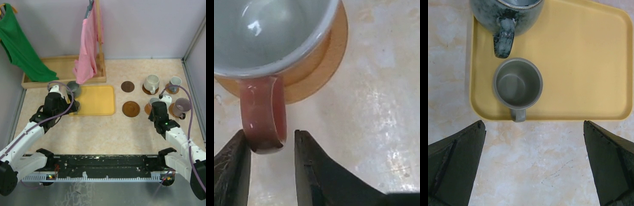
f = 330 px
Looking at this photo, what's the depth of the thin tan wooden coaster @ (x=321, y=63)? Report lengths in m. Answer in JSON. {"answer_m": 0.197}
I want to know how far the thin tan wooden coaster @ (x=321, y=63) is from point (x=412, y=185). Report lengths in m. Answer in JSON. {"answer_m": 0.091}
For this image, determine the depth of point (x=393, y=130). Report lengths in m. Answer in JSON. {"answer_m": 0.204}
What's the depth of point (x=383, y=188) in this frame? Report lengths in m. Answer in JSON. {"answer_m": 0.204}
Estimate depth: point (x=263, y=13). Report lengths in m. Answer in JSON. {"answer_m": 0.182}
